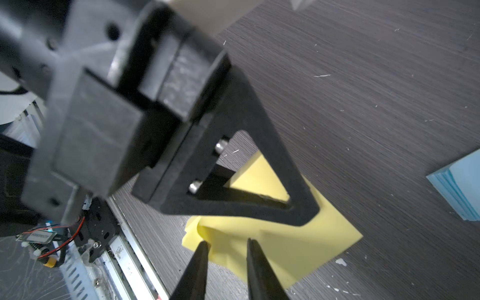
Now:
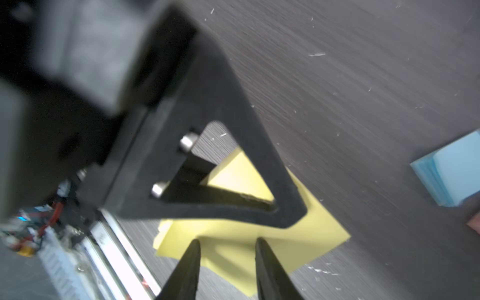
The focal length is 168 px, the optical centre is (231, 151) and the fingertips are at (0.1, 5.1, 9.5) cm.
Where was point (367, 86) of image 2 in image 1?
[374, 103]
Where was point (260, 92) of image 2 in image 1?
[270, 111]
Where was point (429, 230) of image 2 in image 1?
[456, 246]
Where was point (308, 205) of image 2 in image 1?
[320, 204]
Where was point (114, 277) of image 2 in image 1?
[129, 292]
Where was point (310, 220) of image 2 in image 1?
[323, 219]
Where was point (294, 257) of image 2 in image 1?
[307, 259]
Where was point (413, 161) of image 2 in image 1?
[429, 173]
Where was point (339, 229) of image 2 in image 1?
[351, 229]
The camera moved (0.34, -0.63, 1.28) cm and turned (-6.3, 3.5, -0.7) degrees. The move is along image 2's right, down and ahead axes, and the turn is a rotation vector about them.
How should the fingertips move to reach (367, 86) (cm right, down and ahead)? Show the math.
In image 1: (374, 103)
Lens distortion: small
With the camera's turn undone = (374, 103) rotated by (6.3, -3.5, 0.7) degrees = (363, 87)
Shift in x = 363 - 367 = -4 px, too small to triangulate
Depth ≈ 22.2 cm
Right of the camera ≈ 18.1 cm
Down from the camera ≈ -8.0 cm
From the fingertips = (right, down, depth) - fingertips = (18.1, -8.0, 22.2) - (0.1, 5.1, 9.5) = (18.0, -13.1, 12.7) cm
If I closed now, would that point be between the fingertips? no
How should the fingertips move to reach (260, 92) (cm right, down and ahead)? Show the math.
In image 1: (270, 111)
Lens distortion: small
With the camera's turn undone = (270, 111) rotated by (6.3, -3.5, 0.7) degrees = (261, 92)
Shift in x = 261 - 260 = 1 px, too small to triangulate
Depth ≈ 24.7 cm
Right of the camera ≈ 4.3 cm
Down from the camera ≈ -8.1 cm
From the fingertips = (right, down, depth) - fingertips = (4.3, -8.1, 24.7) - (0.1, 5.1, 9.5) = (4.2, -13.2, 15.2) cm
If I closed now, would that point be between the fingertips? no
